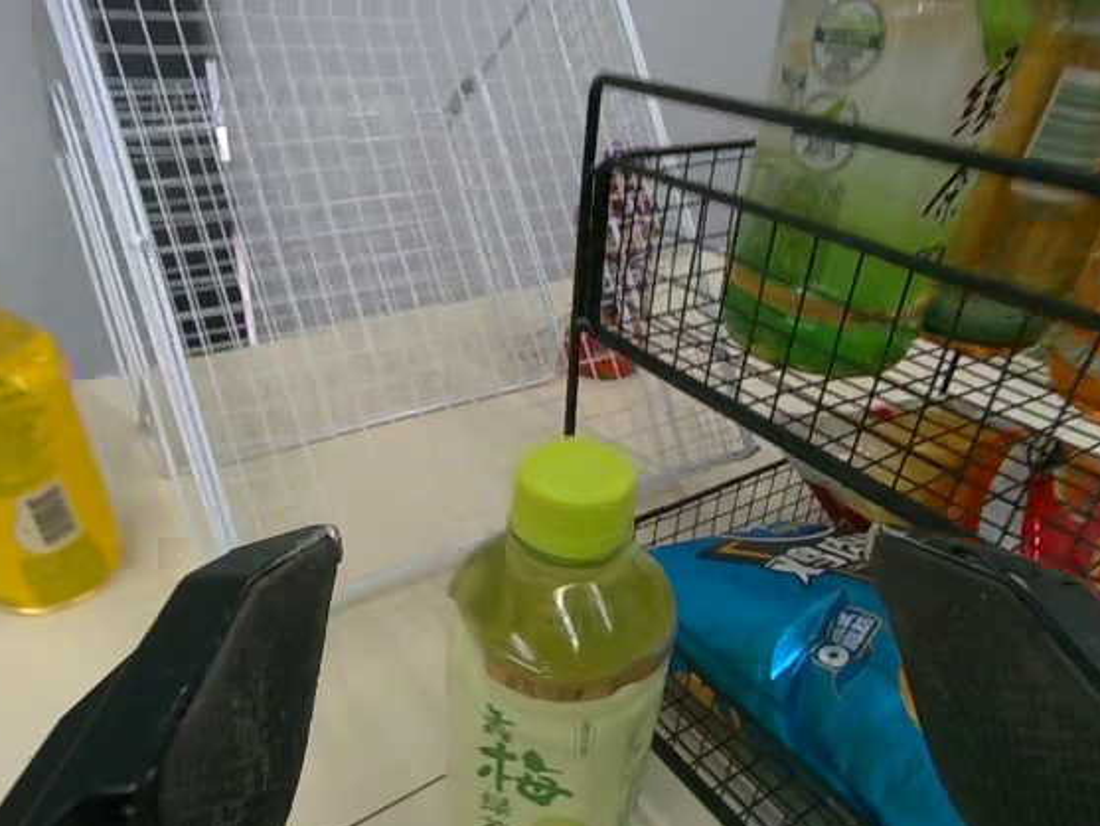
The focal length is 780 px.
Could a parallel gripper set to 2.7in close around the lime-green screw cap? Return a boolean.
true

